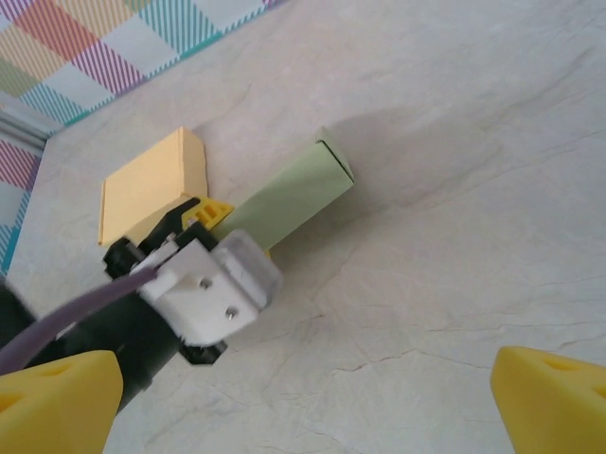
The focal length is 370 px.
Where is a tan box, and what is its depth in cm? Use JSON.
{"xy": [167, 175], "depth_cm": 43.7}
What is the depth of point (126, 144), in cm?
59.6
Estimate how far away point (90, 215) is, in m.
0.580
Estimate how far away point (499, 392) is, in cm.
9.1
